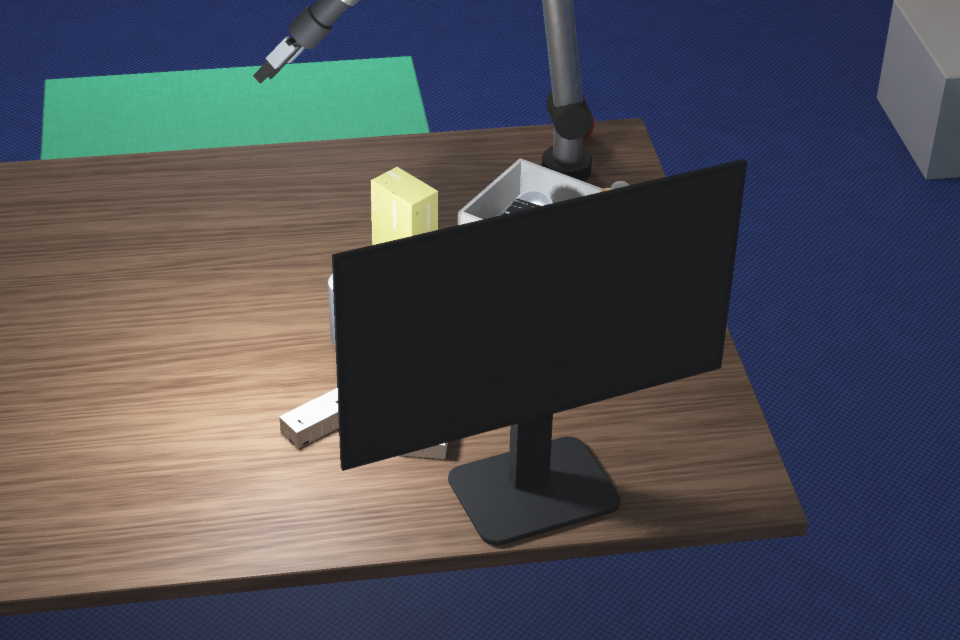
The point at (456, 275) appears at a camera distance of 2.42 metres.
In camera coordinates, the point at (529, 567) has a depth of 3.72 metres.
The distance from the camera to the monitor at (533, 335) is 2.54 metres.
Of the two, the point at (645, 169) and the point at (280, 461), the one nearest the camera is the point at (280, 461).
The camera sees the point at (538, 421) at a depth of 2.66 metres.
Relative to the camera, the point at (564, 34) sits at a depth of 3.18 metres.
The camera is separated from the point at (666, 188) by 2.48 metres.
